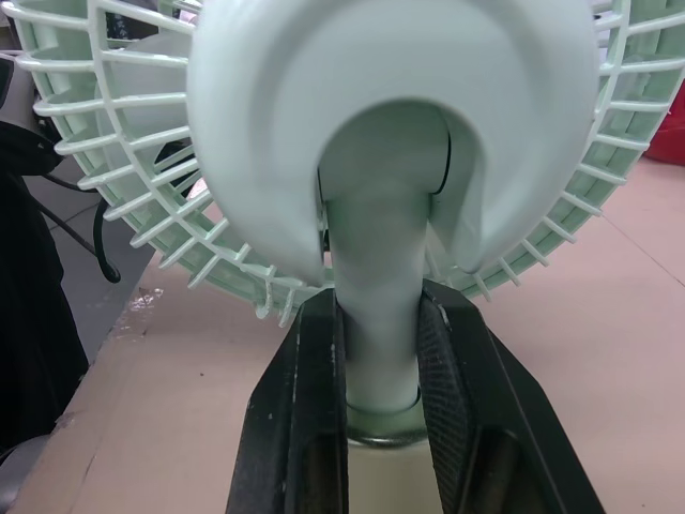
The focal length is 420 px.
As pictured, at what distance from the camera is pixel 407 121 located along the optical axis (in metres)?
0.060

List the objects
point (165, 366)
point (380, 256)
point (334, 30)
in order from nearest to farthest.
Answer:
point (334, 30) < point (380, 256) < point (165, 366)

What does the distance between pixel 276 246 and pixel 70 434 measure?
0.211 metres

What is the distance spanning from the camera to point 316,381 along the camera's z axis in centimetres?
6.3

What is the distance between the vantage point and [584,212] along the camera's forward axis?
0.103 meters

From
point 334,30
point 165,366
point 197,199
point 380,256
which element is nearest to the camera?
point 334,30

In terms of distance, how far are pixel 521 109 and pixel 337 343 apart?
0.142 ft

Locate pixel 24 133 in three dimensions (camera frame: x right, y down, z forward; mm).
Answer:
(-201, -82, 266)

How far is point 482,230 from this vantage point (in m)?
0.063

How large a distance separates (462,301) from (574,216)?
4.8 centimetres

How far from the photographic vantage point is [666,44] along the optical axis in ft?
0.285

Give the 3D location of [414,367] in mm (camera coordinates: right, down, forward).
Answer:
(16, 24, 95)

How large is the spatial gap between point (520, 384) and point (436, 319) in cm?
1.7

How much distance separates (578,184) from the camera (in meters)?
0.102

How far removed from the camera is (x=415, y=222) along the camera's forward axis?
0.236 ft

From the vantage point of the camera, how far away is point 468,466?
6.1 centimetres

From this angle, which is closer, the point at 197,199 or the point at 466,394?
the point at 466,394

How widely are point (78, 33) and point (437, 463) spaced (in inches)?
3.99

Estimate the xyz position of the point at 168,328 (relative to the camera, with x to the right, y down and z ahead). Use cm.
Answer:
(-11.1, 4.2, 27.1)

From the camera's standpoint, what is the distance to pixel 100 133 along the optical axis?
0.286ft

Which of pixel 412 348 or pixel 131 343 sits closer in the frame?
pixel 412 348

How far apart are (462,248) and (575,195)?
53 millimetres
